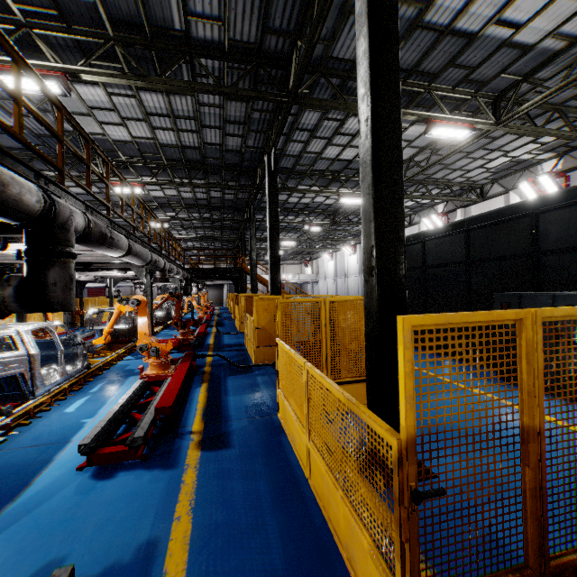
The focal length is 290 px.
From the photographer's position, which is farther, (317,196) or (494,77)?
(317,196)

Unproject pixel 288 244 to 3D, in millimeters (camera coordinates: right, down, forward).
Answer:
(66, -6356, 41938)

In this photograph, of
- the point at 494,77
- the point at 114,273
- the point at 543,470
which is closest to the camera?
the point at 543,470

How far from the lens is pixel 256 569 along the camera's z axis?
2.52 metres

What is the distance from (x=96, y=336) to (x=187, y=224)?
48.8ft

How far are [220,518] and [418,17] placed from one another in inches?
428

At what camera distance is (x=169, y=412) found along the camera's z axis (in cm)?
463

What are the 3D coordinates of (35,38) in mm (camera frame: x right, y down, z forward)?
(-6259, -6192, 7141)

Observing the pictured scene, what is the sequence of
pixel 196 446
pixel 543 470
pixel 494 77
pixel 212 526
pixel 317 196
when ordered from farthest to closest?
pixel 317 196
pixel 494 77
pixel 196 446
pixel 212 526
pixel 543 470

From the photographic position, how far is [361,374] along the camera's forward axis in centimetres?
604

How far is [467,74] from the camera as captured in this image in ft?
30.2

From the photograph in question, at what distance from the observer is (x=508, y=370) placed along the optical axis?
7.20 meters

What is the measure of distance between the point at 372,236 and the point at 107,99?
1125cm

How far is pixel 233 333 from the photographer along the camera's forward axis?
1641cm

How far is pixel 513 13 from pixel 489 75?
2.27 metres

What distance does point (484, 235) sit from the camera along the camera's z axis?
8.51m

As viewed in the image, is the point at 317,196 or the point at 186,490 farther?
the point at 317,196

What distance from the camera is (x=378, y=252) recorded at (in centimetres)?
373

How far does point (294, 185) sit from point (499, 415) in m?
18.4

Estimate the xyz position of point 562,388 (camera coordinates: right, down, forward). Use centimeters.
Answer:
(577, 210, 609)

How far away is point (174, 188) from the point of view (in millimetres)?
18547

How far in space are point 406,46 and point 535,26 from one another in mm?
3255

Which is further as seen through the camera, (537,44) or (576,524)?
(537,44)
